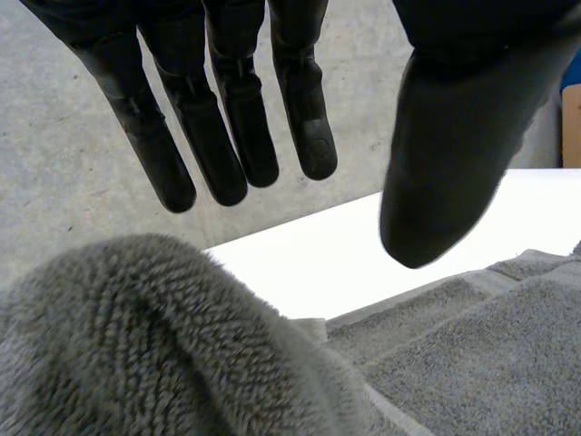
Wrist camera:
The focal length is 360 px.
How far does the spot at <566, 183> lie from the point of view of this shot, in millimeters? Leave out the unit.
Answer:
612
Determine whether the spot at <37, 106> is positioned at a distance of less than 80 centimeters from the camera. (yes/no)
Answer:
yes
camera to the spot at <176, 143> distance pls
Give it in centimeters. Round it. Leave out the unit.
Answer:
61
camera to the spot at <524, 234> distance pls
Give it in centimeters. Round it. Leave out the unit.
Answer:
43
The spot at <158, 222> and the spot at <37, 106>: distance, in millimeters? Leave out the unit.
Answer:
240
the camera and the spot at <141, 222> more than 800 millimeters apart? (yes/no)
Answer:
no
